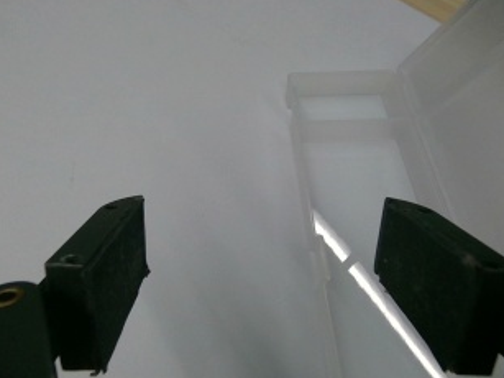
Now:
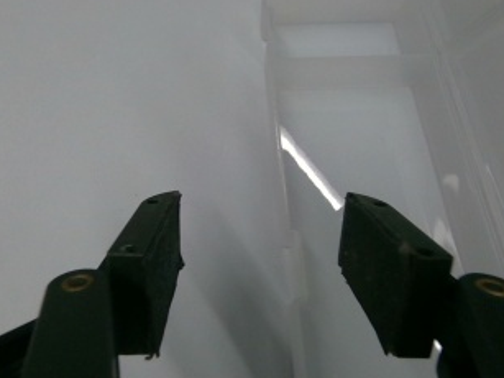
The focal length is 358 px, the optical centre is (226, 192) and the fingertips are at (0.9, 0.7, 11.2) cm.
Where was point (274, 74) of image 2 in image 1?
[297, 132]
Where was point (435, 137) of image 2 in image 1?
[415, 178]
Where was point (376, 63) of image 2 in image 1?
[371, 124]
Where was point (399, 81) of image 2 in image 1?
[388, 137]
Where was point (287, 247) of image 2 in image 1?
[313, 250]
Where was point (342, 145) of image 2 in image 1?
[348, 182]
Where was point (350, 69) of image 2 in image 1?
[352, 129]
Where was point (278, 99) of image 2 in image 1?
[301, 148]
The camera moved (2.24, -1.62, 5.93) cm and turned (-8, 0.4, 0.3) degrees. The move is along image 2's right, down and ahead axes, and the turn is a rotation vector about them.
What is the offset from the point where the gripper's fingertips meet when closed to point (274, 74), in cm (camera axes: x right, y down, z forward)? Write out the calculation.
In image 1: (297, 132)
Lens distortion: small
Without the rotation = (297, 132) rotated by (8, -0.4, -0.3) degrees = (296, 79)
Parallax in x = 296 - 274 = 22 px
Pixels from centre = 296 - 226 = 70 px
Depth = (focal length * move right - pixels from centre * move ahead) / parallax = (358 * 2.24 - 70 * 5.93) / 22 = (801.92 - 415.1) / 22 = 386.82 / 22 = 17.6 cm
Right of the camera = (x - centre x) * depth / focal length = (274 - 226) * 17.6 / 358 = 2.4 cm
Down from the camera = (y - centre y) * depth / focal length = (74 - 192) * 17.6 / 358 = -5.8 cm
From the fingertips = (right, down, depth) - fingertips = (2.4, -5.8, 17.6) - (0.9, 0.7, 11.2) = (1.5, -6.5, 6.4) cm
Between the fingers? no
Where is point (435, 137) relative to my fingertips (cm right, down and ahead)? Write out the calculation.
In image 1: (415, 178)
Lens distortion: small, but the point shifts too little to triangulate reliably
Estimated depth ≈ 15.9 cm
Right of the camera = (x - centre x) * depth / focal length = (435 - 226) * 15.9 / 358 = 9.3 cm
Down from the camera = (y - centre y) * depth / focal length = (137 - 192) * 15.9 / 358 = -2.4 cm
From the fingertips = (right, down, depth) - fingertips = (9.3, -2.4, 15.9) - (0.9, 0.7, 11.2) = (8.4, -3.1, 4.7) cm
Between the fingers? no
